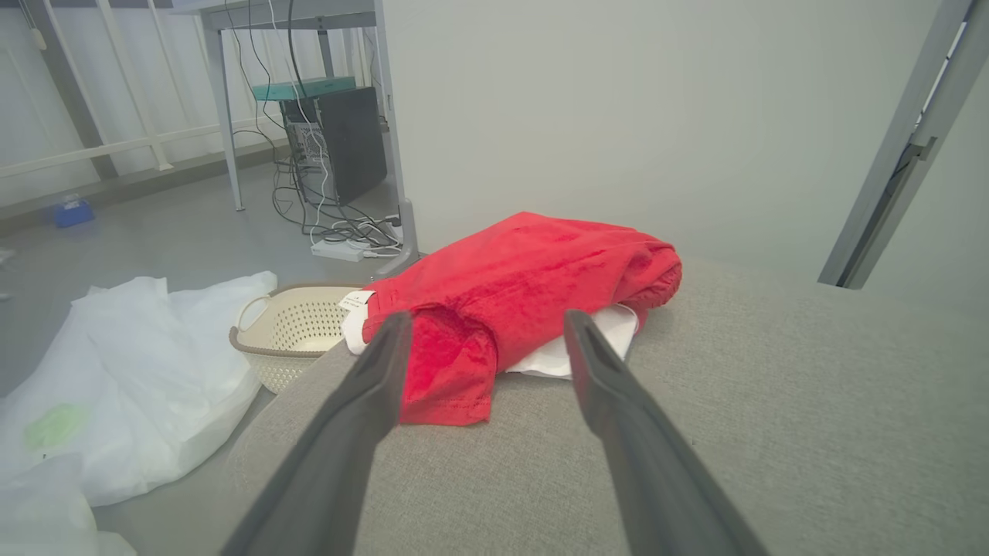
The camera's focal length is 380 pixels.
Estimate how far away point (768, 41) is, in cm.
54.2
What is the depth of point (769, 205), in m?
0.647
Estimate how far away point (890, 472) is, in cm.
21.5
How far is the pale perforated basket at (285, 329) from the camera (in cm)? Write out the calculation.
True span ~ 25.0 cm
Endpoints: (248, 360), (340, 286)
Apparent span = sqrt((340 - 248)**2 + (360 - 286)**2) = 118 px
Distance = focal length * true span / apparent span = 380 * 25.0 / 118 = 80.5 cm
